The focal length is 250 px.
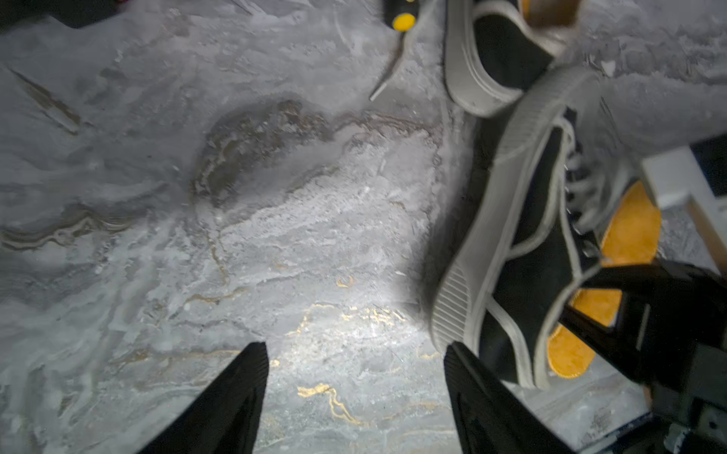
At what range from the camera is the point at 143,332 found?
187 mm

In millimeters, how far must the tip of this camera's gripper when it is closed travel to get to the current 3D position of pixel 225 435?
45

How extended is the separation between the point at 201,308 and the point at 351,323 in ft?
0.396

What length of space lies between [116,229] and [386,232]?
204 millimetres

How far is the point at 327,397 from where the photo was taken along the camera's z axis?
22.0 cm

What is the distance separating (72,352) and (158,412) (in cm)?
7.1

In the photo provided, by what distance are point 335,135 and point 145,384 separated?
0.756ft

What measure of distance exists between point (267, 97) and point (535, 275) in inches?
9.36

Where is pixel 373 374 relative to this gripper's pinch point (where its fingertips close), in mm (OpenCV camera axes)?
(15, 85, 134)

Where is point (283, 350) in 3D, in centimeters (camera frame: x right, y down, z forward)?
(-6.2, 10.5, 21.1)

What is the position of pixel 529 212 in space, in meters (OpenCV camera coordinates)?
(0.122, -0.002, 0.181)

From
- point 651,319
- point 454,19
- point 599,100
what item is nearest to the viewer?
point 651,319

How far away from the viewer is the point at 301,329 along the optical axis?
214 millimetres

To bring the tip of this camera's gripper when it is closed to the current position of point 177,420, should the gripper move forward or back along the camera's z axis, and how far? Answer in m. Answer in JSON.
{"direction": "back", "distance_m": 0.033}

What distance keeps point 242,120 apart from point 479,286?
0.217 m

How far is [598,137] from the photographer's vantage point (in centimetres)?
28.7

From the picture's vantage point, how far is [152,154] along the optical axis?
0.612 ft

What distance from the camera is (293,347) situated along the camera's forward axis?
212mm

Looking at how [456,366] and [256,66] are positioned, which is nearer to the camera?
[456,366]

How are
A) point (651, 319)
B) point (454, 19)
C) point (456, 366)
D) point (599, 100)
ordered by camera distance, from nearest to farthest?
point (456, 366)
point (651, 319)
point (454, 19)
point (599, 100)

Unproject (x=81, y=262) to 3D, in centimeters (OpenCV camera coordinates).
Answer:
(-19.4, 3.2, 17.8)

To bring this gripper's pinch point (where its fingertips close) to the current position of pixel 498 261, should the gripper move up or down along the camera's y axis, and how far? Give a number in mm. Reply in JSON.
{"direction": "up", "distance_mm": 19}

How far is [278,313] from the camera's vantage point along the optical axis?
0.209m

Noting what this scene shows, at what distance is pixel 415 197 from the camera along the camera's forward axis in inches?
9.29

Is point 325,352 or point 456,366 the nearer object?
point 456,366

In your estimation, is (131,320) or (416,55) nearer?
(131,320)

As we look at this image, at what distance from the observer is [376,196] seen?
227mm
